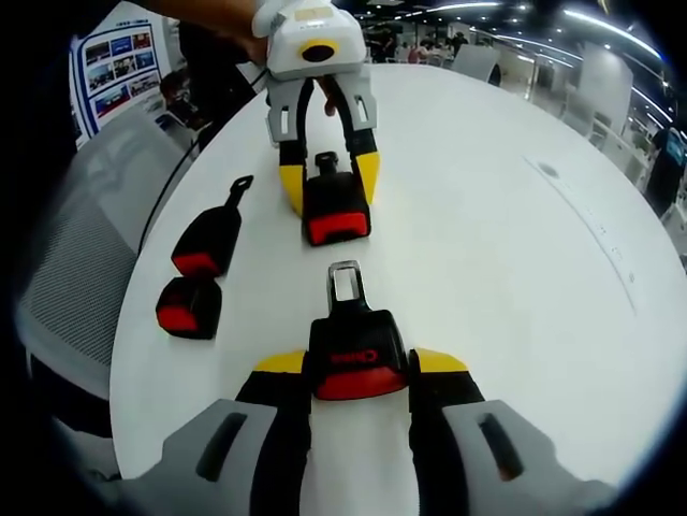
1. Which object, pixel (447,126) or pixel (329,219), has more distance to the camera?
Pixel (447,126).
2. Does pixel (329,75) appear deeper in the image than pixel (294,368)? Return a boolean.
True
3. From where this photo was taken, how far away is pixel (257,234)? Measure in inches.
Roughly 8.0 inches.
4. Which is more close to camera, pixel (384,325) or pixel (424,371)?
Pixel (424,371).
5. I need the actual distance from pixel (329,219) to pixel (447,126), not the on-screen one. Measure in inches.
Roughly 13.1 inches.
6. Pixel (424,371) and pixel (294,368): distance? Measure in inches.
Roughly 2.2 inches.
